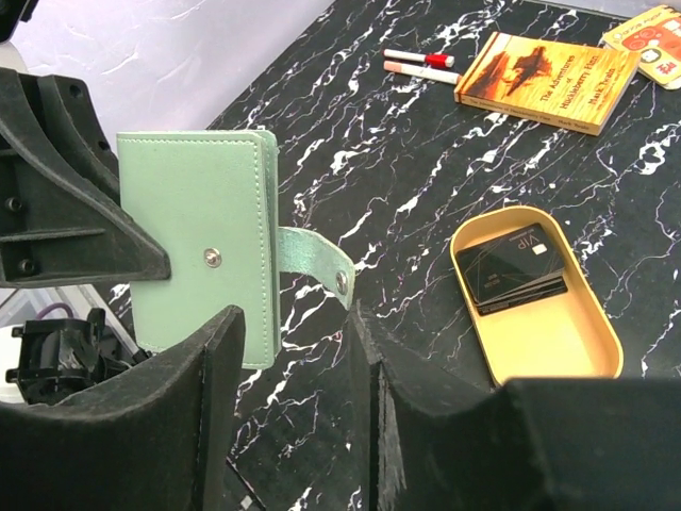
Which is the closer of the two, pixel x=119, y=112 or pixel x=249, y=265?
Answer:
pixel x=249, y=265
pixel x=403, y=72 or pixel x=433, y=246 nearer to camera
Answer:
pixel x=433, y=246
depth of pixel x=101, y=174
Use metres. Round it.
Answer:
0.22
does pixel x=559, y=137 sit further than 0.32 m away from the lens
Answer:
yes
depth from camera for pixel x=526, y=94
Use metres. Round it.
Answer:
0.56
